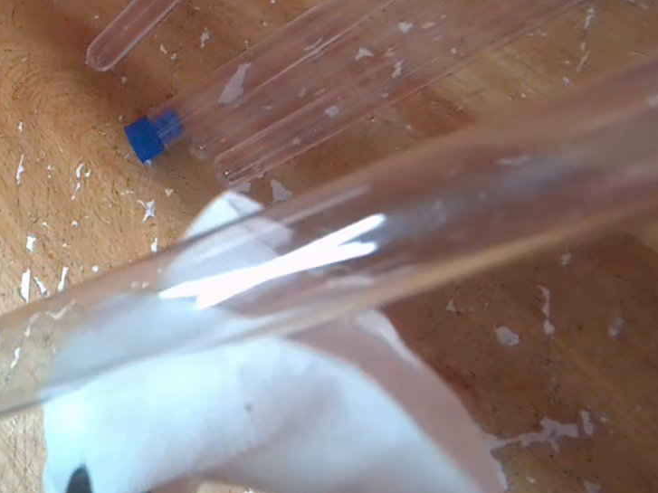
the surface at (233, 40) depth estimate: 24.7cm
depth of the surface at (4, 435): 22.4cm
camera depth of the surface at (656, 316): 23.1cm
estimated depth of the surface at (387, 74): 24.2cm
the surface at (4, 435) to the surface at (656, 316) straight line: 22.1cm
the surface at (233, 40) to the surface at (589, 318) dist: 14.8cm
